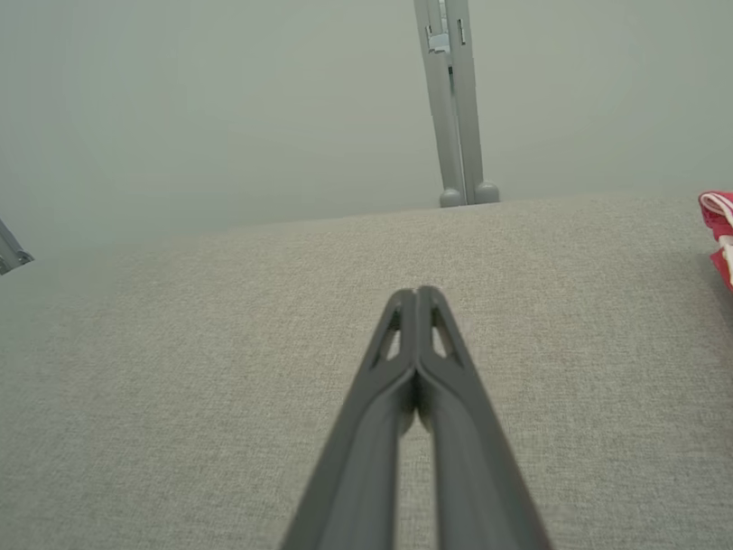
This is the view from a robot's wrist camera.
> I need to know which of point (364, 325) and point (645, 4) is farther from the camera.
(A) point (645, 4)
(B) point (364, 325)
(A)
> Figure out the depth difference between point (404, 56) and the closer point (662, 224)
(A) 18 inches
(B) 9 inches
(B)
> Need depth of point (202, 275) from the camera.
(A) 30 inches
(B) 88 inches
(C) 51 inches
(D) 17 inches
(D)
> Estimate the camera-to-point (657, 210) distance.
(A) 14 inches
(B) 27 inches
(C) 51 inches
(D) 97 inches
(A)
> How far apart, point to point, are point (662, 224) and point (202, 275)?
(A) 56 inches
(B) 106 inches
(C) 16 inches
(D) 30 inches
(C)
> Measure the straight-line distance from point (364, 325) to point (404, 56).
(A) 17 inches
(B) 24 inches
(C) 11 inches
(A)
